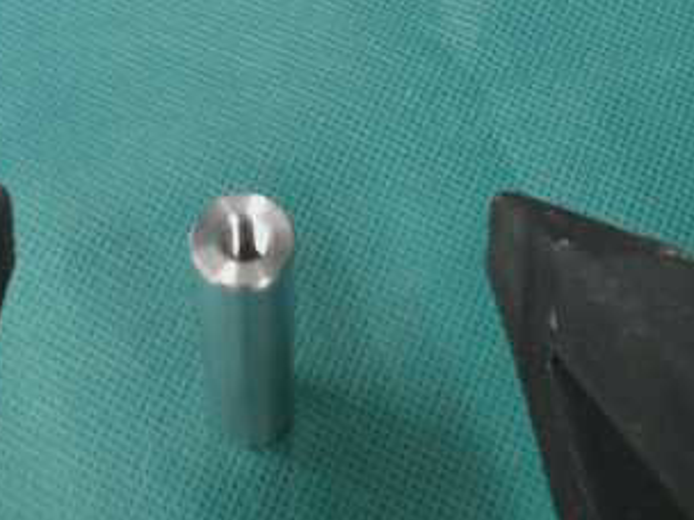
Input: What is the range offset of the point at 128,99 behind the point at 33,505? Answer in a sentence.
Output: The camera's distance to the point at 128,99 is greater than its distance to the point at 33,505 by 0.031 m.
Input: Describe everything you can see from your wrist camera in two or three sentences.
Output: A shiny metal cylinder with a hole in its top stands upright on a teal surface with a woven texture. A dark gripper finger fills the lower right of the view, and a sliver of another dark shape shows at the left edge. Nothing else is on the visible part of the surface.
Input: Hey, which is nearer the camera, the point at 469,213 or the upright shaft at 247,322? Answer in a sentence.
Output: When the point at 469,213 and the upright shaft at 247,322 are compared by distance to the camera, the closer is the upright shaft at 247,322.
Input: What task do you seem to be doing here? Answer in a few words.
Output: Picking up a metal cylinder
Input: What's the z-distance of the point at 599,151 from the camera? Answer in a sentence.
Output: Looking through the camera, the point at 599,151 is about 0.225 m away.
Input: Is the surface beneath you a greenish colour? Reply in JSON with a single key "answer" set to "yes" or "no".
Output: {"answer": "yes"}
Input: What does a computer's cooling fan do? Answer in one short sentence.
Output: It moves air through the computer to carry heat away from its parts.
